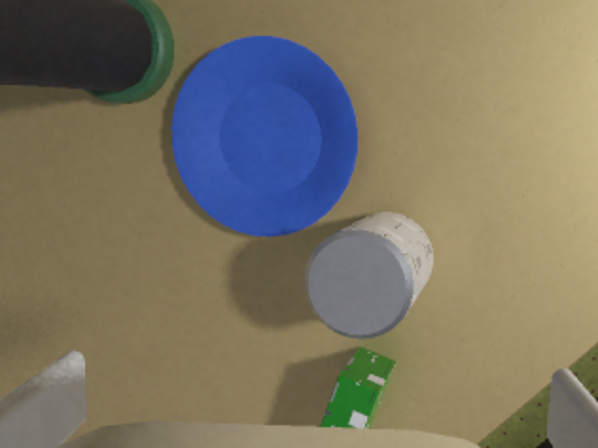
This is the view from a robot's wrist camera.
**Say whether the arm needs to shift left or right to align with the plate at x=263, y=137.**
Left.

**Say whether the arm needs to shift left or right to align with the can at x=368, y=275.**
Right.

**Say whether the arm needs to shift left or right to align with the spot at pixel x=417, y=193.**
Right.

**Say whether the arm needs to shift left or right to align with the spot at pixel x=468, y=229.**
Right.

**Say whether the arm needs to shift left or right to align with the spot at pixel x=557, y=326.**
Right.

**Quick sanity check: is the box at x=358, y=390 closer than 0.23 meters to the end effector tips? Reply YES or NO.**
NO.

